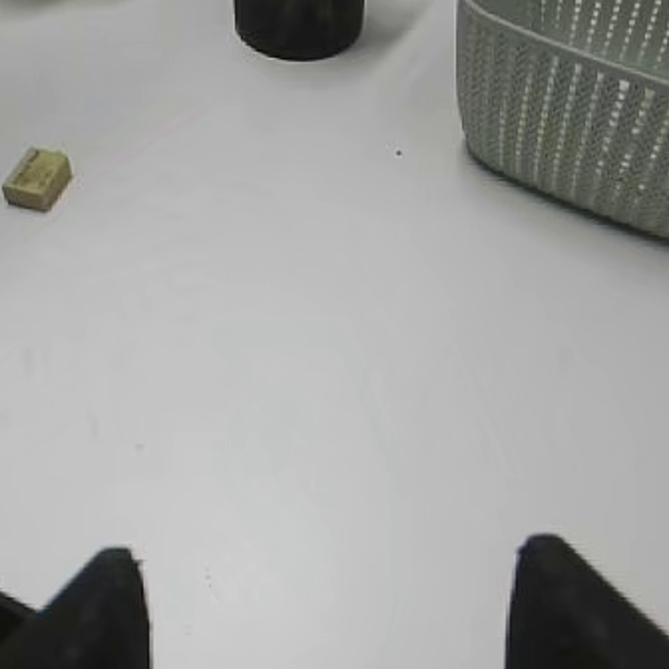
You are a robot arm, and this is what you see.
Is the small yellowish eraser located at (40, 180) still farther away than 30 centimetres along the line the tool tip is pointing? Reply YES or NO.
YES
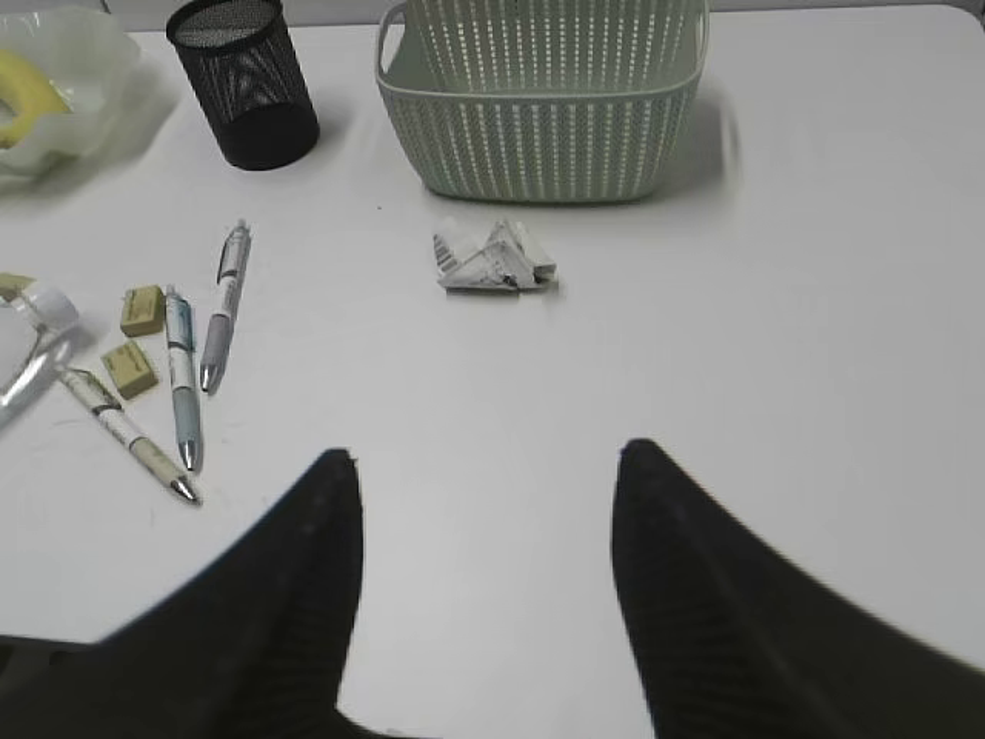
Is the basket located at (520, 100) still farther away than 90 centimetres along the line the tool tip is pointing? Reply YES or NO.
NO
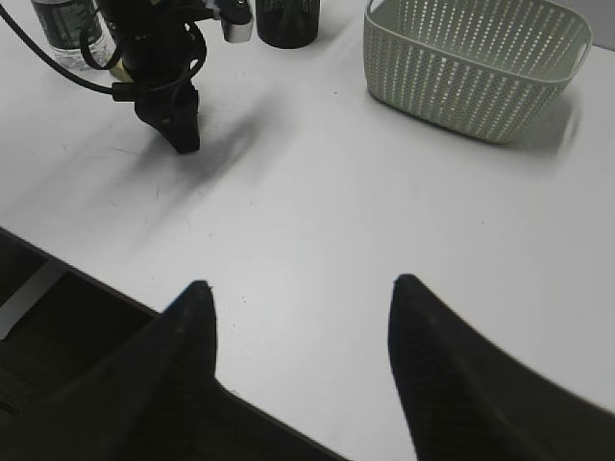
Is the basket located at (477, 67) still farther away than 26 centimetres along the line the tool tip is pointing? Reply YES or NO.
YES
